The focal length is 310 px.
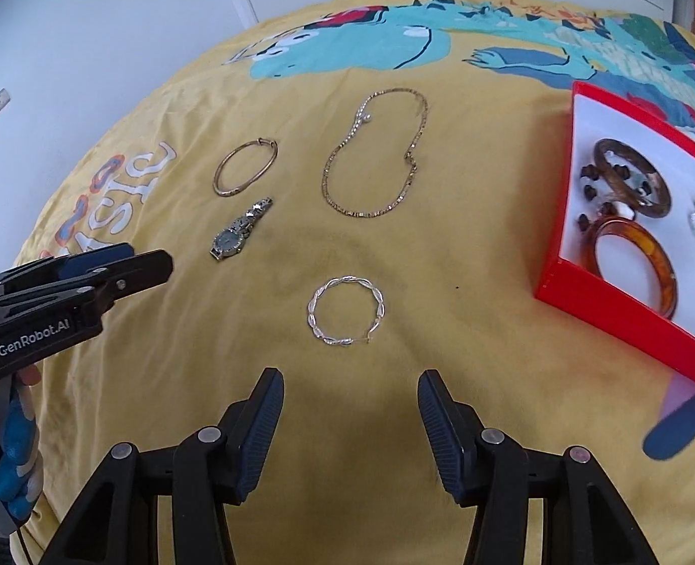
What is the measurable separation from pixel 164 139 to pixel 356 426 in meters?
0.415

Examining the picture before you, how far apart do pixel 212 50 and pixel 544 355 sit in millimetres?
1063

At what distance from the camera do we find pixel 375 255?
0.171 meters

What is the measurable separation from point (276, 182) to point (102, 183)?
33.7 cm

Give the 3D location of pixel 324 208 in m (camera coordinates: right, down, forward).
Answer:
(-0.015, -0.049, 0.199)

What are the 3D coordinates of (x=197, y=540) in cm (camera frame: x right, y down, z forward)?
(-2.8, 4.7, 3.7)

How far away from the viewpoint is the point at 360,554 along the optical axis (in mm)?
93

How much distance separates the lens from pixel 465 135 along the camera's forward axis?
0.666ft

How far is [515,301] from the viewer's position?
13.6 centimetres

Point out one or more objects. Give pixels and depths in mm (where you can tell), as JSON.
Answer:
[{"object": "gold bangle", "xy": [245, 167]}, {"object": "gold chain necklace", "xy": [373, 152]}, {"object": "twisted silver bracelet", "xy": [346, 312]}, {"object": "silver watch", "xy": [238, 230], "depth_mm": 210}, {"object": "red box", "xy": [604, 300], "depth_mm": 103}]

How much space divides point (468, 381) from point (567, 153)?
17.2 cm

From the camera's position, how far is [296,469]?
0.394 ft

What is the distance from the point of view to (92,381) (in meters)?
0.166

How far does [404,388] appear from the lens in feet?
0.428

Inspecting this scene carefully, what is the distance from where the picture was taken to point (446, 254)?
6.29 inches

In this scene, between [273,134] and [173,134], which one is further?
[173,134]

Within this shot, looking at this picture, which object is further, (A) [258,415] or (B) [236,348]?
(B) [236,348]

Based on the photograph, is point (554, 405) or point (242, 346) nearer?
point (554, 405)
